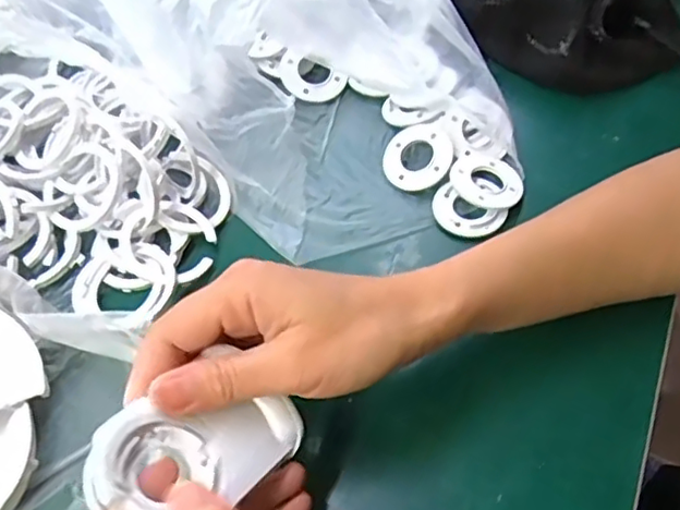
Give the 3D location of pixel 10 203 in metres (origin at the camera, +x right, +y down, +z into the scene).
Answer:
(-0.181, -0.027, 0.400)

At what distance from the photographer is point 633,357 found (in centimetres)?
32.2

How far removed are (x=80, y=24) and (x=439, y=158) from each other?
244 mm

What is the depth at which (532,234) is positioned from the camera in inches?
11.99

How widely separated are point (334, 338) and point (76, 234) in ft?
0.68

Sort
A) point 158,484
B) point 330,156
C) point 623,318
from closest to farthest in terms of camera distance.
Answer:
point 158,484 → point 623,318 → point 330,156

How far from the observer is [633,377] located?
0.32 m

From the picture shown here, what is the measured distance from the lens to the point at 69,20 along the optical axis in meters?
0.46

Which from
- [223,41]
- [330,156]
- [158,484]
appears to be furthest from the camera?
[330,156]

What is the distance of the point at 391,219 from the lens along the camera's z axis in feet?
1.31

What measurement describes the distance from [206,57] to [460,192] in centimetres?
16.4

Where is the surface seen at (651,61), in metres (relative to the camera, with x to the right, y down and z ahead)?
(0.216, -0.134, 0.444)

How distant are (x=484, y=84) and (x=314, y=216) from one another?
5.62 inches

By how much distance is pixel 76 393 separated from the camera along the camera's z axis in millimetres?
361

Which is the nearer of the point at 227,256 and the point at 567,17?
the point at 227,256

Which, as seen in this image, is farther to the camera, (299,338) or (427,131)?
(427,131)

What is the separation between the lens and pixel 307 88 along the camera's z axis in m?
0.47

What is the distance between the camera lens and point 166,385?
261mm

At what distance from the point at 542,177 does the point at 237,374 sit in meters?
0.25

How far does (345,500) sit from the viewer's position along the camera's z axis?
1.021 feet

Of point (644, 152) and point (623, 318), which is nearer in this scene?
point (623, 318)

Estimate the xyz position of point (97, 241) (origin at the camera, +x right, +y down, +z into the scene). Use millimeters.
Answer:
(-138, -6, 405)

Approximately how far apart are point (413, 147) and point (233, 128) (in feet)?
0.36
